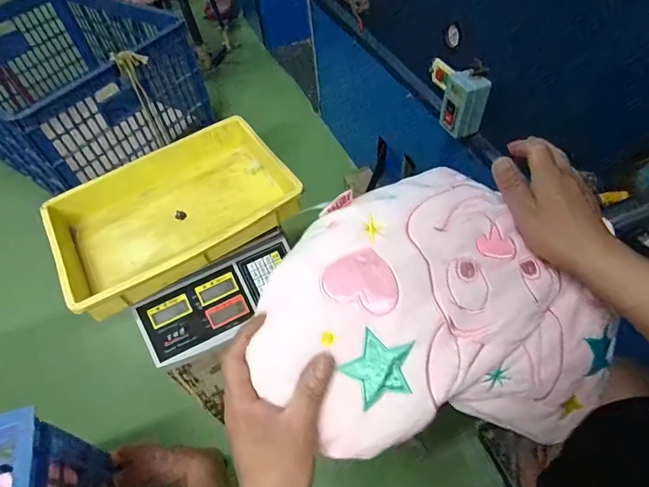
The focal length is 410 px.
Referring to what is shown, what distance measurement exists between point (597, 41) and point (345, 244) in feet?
1.412

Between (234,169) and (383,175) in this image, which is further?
(383,175)

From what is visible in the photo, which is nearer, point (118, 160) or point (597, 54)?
point (597, 54)

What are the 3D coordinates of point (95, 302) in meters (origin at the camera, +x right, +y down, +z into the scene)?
(-0.310, 0.079, 0.557)

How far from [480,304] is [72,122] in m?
1.314

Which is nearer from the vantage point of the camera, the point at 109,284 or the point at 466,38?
the point at 109,284

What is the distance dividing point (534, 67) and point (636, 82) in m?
0.158

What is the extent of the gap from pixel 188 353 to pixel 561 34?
70.6 cm

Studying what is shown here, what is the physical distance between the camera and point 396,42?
3.002 feet

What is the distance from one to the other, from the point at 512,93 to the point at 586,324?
1.347 feet

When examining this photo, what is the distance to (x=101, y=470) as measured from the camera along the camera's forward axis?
2.434 ft

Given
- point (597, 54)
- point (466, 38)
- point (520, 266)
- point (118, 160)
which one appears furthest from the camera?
point (118, 160)

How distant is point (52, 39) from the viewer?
1854mm

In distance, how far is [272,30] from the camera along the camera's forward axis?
2.037m

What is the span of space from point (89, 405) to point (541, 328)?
92.83 inches

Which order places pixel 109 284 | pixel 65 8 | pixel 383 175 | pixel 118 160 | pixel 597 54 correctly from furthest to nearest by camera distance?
pixel 65 8 > pixel 118 160 > pixel 383 175 > pixel 109 284 > pixel 597 54

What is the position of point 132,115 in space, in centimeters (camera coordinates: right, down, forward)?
(-64.4, -43.0, 138.3)

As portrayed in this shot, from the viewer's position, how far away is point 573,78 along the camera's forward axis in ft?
1.821

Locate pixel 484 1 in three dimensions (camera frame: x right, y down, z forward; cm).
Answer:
(25.0, -37.8, 64.2)

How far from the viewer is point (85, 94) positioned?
123.3cm

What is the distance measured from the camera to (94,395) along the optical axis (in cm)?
214.9

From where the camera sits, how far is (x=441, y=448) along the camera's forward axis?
0.897 meters

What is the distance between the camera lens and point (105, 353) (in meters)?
2.178
